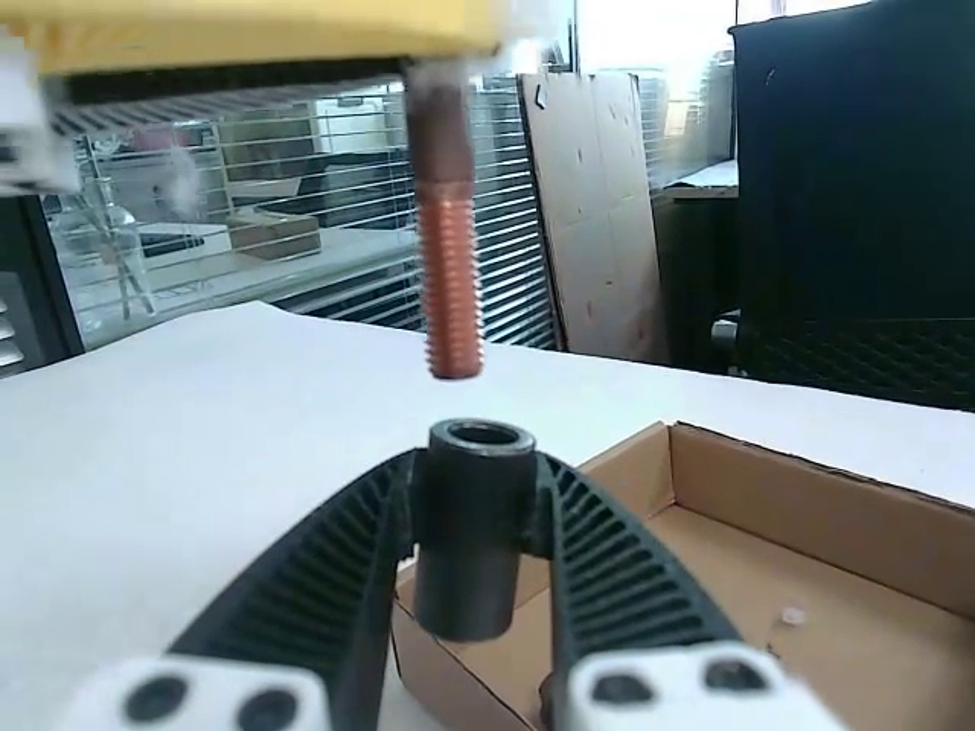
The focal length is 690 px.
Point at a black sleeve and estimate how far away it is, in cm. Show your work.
Pixel: (476, 526)
Opposite edges: (464, 642), (479, 420)
Apparent span = √((479 − 464)² + (642 − 420)²) = 223 px
True span ≈ 4.2 cm
Distance from the camera = focal length × true span / apparent span = 690 × 4.2 / 223 = 13.0 cm
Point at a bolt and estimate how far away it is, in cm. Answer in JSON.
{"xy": [450, 230], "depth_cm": 10.0}
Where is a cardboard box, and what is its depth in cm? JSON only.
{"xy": [831, 510], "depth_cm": 26.6}
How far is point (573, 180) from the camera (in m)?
1.04
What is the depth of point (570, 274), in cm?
104.7
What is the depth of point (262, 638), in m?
0.09
